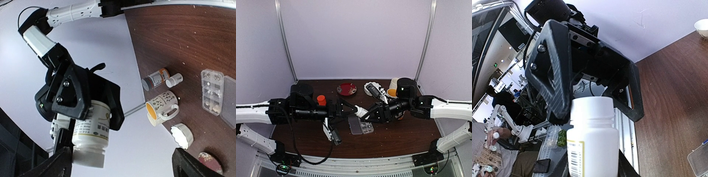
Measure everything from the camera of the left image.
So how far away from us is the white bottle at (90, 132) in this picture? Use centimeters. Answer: 9.6 cm.
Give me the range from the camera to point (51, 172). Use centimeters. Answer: 6.4 cm.
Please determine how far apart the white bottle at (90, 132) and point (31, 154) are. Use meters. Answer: 3.166 m.
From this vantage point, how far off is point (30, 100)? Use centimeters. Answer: 64.6 cm.
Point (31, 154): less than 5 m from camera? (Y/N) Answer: Y.
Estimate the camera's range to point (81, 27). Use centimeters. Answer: 56.0 cm.
